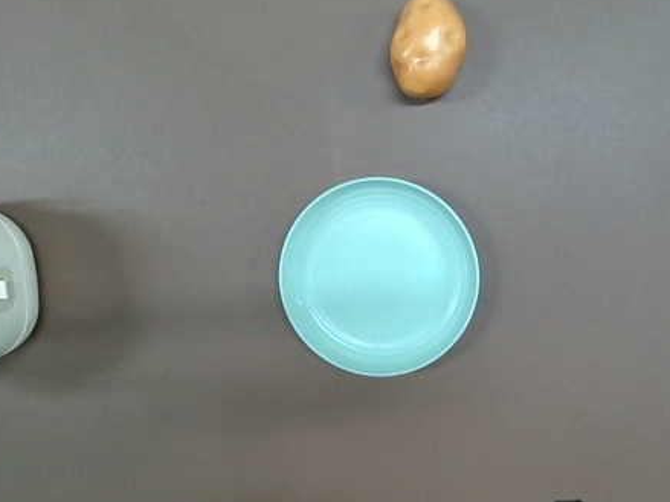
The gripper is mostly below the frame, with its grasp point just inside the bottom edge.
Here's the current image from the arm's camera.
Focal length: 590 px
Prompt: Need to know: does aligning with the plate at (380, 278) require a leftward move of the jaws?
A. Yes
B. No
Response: A

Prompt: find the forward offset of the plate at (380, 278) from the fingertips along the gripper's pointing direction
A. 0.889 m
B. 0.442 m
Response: B

